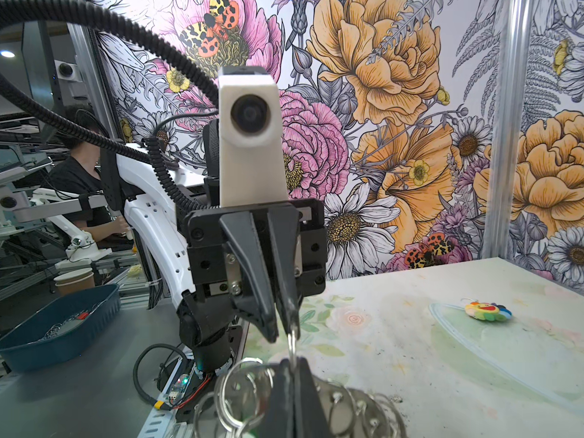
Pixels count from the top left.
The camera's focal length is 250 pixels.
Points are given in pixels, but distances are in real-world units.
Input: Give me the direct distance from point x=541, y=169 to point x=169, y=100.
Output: about 0.940 m
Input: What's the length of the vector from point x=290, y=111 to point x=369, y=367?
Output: about 0.572 m
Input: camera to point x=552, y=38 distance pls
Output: about 0.561 m
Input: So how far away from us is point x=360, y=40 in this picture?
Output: about 0.623 m
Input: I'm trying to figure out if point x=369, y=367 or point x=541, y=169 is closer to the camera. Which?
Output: point x=369, y=367
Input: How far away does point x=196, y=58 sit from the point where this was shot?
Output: about 0.620 m
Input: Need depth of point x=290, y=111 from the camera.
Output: about 0.654 m
